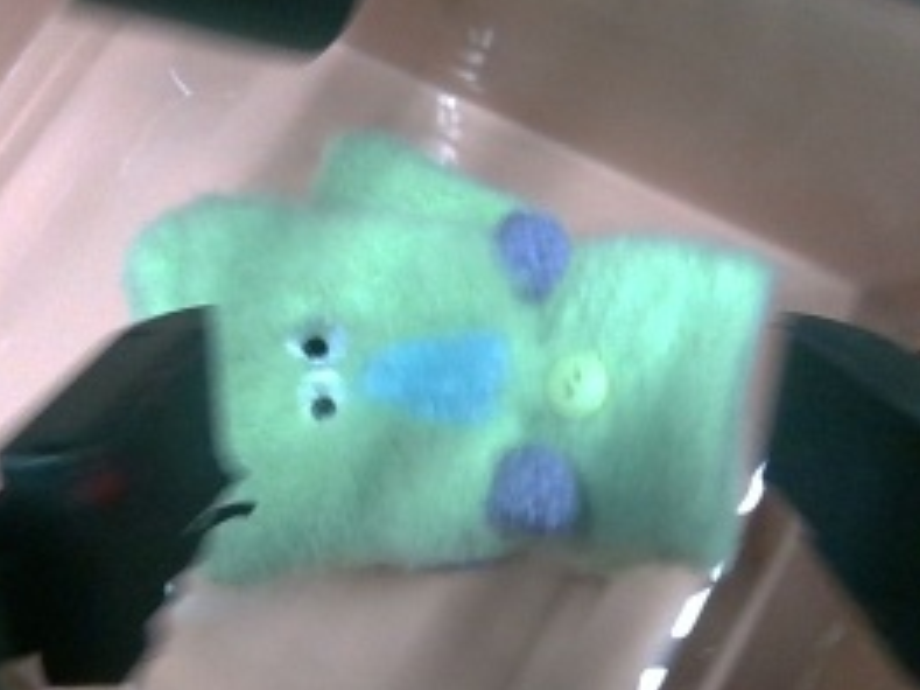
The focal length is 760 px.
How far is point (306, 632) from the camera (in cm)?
16.6
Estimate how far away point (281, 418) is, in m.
0.133
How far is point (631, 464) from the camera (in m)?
0.129
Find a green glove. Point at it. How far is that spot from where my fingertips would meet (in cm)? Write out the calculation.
Where the fingertips would meet: at (488, 383), depth ≈ 11.4 cm
Green glove: at (453, 376), depth ≈ 13.1 cm
Ahead = object depth − fingertip depth = 13.1 − 11.4 = 1.7 cm
Right of the fingertips ≈ -0.5 cm
Down from the fingertips ≈ 0.0 cm
Straight-line distance = √(ahead² + right² + down²) = √(1.7² + (-0.5)² + 0.0²) = 1.8 cm
